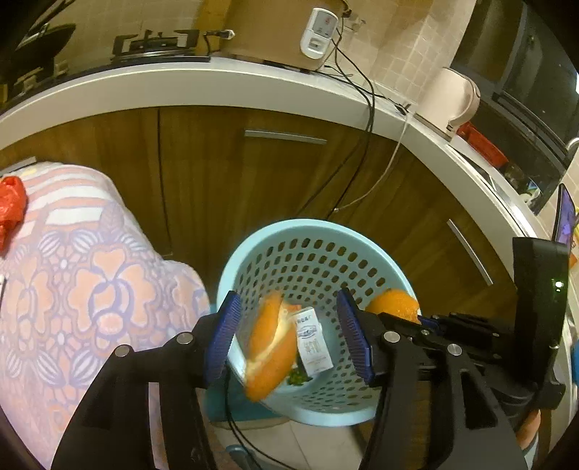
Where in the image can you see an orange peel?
(269, 347)

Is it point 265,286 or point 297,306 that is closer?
point 265,286

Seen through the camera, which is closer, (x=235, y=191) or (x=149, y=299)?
(x=149, y=299)

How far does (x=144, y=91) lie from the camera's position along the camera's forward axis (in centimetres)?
18.3

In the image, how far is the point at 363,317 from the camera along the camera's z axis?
90 millimetres

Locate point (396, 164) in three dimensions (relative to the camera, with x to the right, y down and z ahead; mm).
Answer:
(235, -166, 431)

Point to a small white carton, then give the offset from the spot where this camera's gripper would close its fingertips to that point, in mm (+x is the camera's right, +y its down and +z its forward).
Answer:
(312,342), offset (43, 157, 254)

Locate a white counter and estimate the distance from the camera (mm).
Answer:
(203, 86), 214 mm

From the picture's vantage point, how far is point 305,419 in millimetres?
150

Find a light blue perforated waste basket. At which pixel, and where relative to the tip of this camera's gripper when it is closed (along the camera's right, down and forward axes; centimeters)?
(311, 260), offset (3.6, 0.0, 24.0)

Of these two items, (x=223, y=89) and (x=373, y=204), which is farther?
(x=373, y=204)

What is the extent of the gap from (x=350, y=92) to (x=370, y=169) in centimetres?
17.7

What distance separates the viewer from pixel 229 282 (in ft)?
0.73

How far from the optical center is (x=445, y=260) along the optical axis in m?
0.35

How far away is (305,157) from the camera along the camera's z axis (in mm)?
381

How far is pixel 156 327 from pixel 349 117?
0.38m

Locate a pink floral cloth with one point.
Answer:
[83,282]

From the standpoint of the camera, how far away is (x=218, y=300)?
20.5 centimetres

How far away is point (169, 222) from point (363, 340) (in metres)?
0.41

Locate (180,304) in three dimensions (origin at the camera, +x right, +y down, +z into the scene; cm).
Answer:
(-9.0, 5.4, 16.3)

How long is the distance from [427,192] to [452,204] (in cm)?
6.4

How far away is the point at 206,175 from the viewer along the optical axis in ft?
1.12
